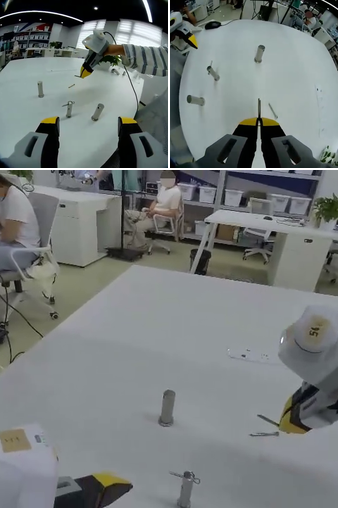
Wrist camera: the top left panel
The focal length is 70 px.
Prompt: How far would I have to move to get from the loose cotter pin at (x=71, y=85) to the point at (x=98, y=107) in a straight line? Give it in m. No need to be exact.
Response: I get 0.23 meters.

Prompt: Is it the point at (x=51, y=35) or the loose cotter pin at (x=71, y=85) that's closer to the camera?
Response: The closer one is the loose cotter pin at (x=71, y=85).

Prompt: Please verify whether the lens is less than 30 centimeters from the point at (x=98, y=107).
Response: Yes.

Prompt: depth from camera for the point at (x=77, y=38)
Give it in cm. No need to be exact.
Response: Roughly 387 centimeters.

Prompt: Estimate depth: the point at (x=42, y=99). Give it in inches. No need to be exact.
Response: 10 inches, roughly.

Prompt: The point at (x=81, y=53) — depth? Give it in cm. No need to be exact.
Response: Close to 374 centimeters.

